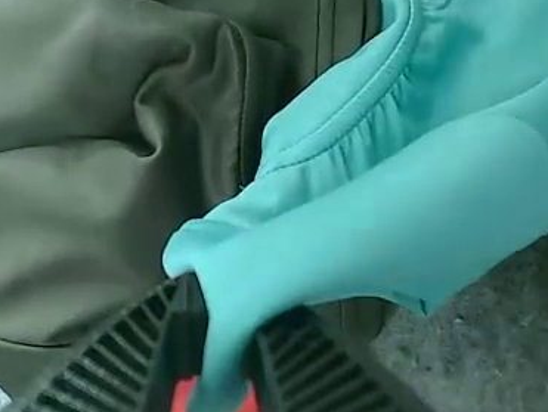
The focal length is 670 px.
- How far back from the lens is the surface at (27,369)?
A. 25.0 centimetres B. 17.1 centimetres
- A
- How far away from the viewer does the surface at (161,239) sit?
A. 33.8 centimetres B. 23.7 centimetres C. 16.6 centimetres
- B
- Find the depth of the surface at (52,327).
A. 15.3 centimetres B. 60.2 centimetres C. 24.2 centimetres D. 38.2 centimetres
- C
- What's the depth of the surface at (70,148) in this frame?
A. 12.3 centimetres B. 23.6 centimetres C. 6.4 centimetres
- B
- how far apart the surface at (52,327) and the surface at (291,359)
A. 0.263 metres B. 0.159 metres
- B
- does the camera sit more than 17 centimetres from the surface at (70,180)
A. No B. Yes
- B
